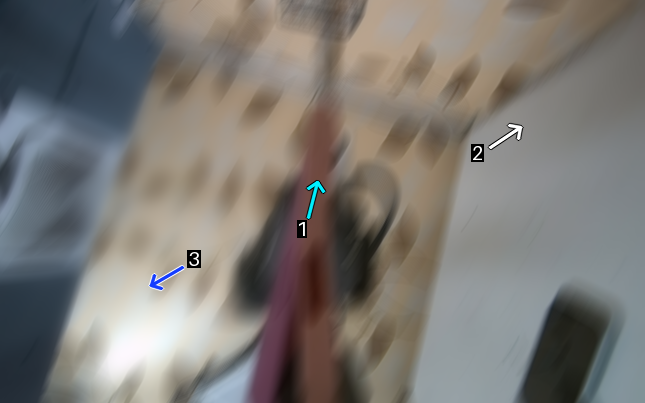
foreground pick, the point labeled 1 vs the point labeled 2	The point labeled 1
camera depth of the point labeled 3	78cm
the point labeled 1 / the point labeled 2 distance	57cm
